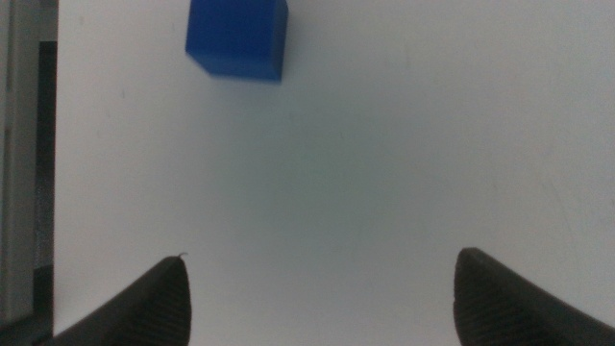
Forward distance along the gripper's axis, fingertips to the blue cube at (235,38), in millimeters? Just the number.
158
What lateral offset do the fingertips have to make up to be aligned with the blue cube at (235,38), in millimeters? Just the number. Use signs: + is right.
-44
